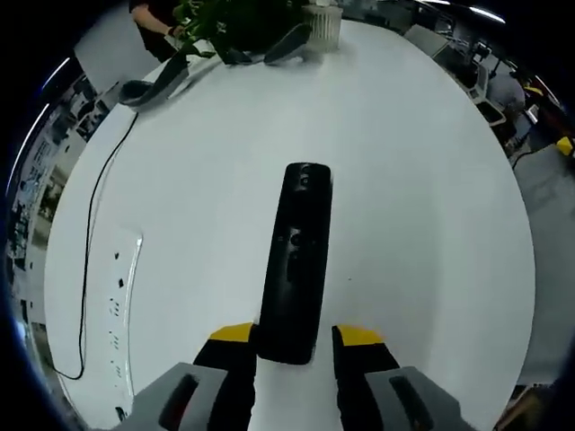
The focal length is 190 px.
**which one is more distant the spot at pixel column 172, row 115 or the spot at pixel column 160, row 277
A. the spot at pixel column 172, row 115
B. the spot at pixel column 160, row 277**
A

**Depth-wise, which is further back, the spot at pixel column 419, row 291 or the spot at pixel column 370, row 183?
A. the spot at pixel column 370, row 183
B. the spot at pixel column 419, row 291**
A

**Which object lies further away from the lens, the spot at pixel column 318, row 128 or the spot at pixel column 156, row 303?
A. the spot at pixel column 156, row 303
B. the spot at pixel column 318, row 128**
B

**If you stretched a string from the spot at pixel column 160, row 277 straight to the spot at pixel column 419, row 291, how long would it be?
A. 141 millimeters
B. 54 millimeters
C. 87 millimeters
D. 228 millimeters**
D

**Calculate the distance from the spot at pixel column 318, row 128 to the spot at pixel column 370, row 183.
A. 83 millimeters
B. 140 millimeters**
A

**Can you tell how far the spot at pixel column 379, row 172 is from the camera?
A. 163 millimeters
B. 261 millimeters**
A

